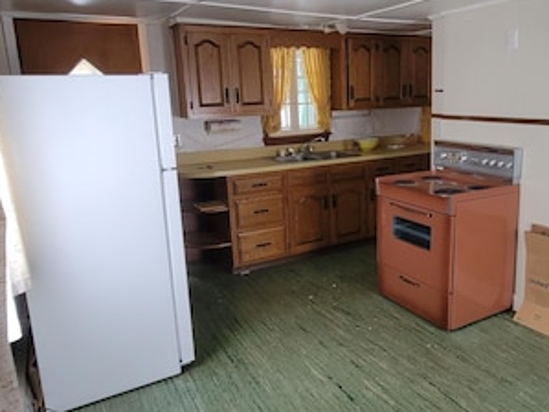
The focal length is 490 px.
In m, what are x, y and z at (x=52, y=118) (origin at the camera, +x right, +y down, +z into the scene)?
(-0.92, -0.38, 2.26)

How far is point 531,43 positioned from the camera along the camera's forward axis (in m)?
2.68

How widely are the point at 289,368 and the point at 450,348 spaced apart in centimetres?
93

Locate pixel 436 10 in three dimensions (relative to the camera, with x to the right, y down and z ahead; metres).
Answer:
(1.14, -1.38, 3.25)

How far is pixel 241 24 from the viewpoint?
13.3 feet

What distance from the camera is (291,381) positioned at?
2604 mm

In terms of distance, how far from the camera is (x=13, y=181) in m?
2.25

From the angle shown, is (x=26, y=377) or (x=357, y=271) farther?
(x=357, y=271)

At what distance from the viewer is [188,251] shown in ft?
14.3

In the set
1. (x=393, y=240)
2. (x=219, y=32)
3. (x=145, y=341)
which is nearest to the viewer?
(x=145, y=341)

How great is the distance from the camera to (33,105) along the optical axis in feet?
7.29

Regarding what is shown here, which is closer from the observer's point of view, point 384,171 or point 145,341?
point 145,341

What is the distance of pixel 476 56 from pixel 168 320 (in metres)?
2.51

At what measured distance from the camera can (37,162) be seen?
2269 millimetres

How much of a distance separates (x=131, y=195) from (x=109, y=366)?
0.85 metres

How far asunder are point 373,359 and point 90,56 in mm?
3068

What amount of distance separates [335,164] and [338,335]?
67.8 inches

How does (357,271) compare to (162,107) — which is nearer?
(162,107)

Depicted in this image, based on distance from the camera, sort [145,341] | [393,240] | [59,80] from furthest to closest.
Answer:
1. [393,240]
2. [145,341]
3. [59,80]

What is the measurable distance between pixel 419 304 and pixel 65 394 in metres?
2.01

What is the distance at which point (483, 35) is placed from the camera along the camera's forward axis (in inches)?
118

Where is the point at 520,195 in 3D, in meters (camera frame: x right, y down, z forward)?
(1.58, -0.06, 2.92)

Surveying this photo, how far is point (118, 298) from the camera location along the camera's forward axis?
100 inches
